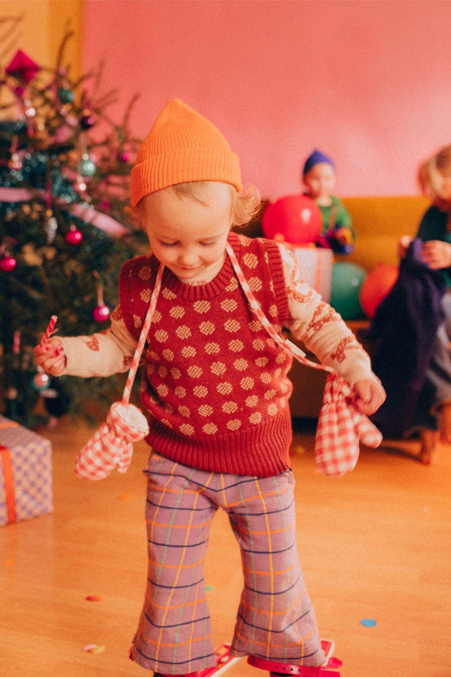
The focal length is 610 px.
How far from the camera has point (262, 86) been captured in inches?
124

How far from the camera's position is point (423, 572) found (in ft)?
4.25

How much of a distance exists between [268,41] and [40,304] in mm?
2043

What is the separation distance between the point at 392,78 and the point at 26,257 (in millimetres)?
1965

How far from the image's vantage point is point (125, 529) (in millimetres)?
1491

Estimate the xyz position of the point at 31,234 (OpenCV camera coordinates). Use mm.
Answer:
(-582, -313, 1835)

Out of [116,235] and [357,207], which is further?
[357,207]

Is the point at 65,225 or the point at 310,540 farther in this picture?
the point at 65,225

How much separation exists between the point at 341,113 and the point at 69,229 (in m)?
1.76

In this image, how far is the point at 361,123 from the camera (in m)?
2.98

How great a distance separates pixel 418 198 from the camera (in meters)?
2.47

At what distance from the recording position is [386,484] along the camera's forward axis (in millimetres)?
1768

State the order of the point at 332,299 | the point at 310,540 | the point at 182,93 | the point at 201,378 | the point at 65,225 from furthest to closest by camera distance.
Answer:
the point at 182,93
the point at 332,299
the point at 65,225
the point at 310,540
the point at 201,378

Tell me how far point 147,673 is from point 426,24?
9.48ft

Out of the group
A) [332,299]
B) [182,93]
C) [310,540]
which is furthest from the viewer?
[182,93]

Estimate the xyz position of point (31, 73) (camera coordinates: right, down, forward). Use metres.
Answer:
(-0.58, -0.78, 1.81)

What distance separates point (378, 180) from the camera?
301cm

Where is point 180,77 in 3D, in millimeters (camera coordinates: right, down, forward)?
(-247, -1424, 3332)

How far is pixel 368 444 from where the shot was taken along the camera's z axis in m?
0.83

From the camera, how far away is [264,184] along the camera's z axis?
321 centimetres

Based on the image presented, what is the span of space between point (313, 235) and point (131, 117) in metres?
1.71

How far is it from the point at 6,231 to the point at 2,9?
1.79m
